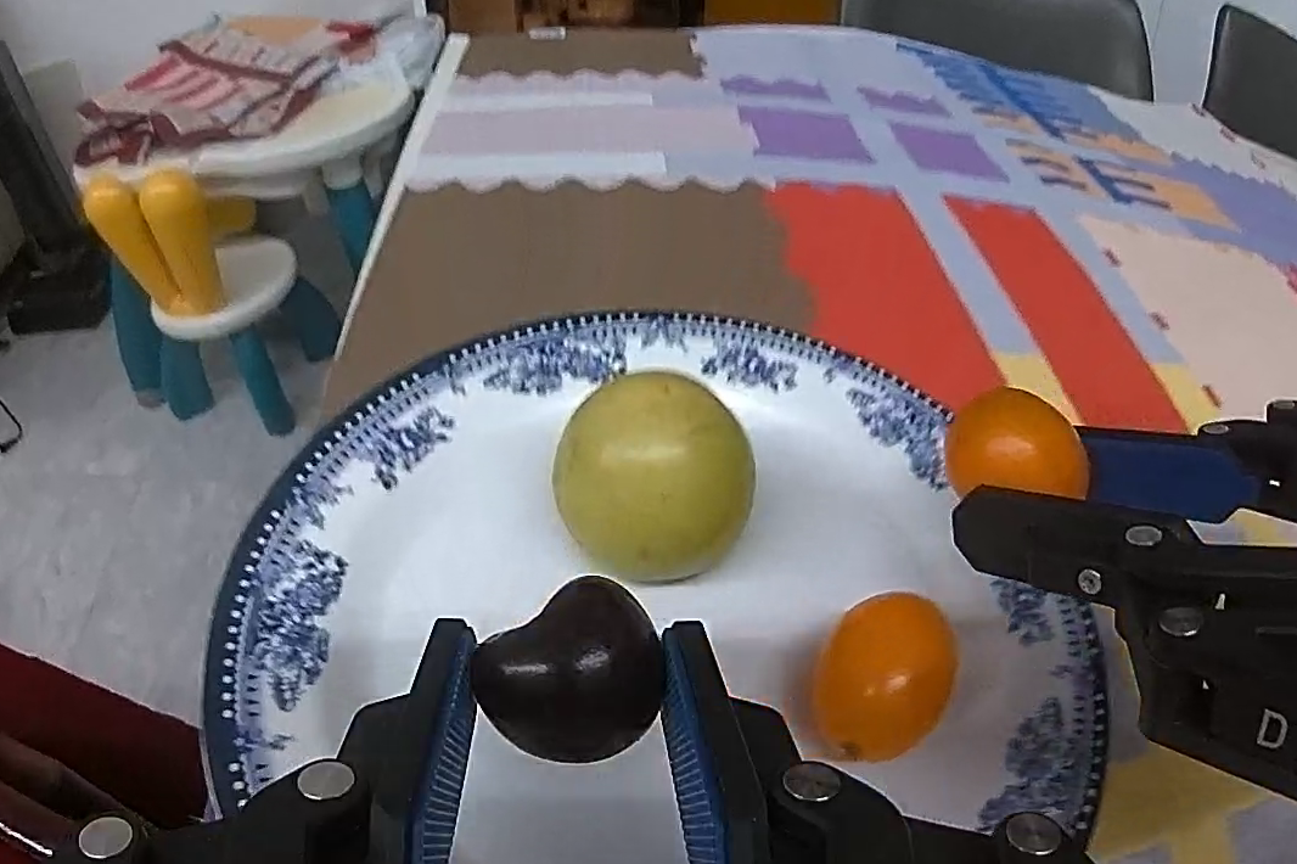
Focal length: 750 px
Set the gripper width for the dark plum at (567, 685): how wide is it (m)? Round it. About 0.03 meters.
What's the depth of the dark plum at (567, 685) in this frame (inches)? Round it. About 4 inches.
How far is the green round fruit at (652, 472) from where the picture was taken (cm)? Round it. About 16 centimeters.
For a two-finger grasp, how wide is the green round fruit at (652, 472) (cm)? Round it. About 5 centimeters.
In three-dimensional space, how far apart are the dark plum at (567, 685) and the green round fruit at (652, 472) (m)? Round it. About 0.06 meters.
